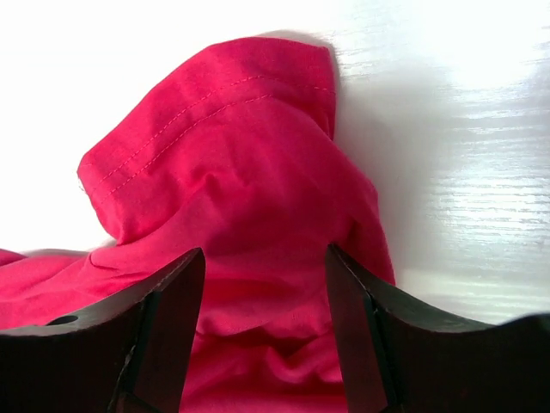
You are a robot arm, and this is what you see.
forward end effector travel left to the crimson cloth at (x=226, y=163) = 2 cm
the crimson cloth side relative to gripper (left/right) = Left
